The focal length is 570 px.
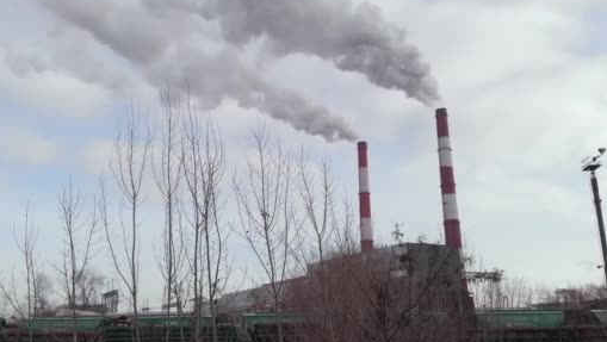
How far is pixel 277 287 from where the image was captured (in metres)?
8.76

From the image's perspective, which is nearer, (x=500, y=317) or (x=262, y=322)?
(x=500, y=317)

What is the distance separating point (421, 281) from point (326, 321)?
7.06 feet

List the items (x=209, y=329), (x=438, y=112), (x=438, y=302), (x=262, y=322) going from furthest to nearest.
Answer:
1. (x=438, y=112)
2. (x=262, y=322)
3. (x=209, y=329)
4. (x=438, y=302)

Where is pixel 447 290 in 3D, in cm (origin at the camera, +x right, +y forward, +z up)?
(234, 930, -194)

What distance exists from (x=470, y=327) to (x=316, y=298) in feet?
7.45

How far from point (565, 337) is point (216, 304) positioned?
42.6ft

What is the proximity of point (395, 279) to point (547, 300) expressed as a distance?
35.3m

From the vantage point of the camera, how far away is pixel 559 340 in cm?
1789

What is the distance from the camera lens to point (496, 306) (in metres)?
13.5

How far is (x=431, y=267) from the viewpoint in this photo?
7735 mm

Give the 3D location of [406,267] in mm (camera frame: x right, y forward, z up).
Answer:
(1283, 7161, -1209)

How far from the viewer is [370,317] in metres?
5.48

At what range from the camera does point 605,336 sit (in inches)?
556

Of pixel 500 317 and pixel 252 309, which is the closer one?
pixel 500 317

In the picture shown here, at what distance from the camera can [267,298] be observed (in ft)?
57.6

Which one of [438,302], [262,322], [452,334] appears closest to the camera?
[452,334]

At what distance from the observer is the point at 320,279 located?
25.2 ft

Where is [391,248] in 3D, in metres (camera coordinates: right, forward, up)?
(1.00, 6.46, -0.88)

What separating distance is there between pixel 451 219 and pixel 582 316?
9146 millimetres

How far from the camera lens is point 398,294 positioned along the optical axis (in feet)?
19.9

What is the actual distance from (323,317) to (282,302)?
4017 mm

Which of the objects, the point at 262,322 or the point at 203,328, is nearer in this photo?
the point at 203,328
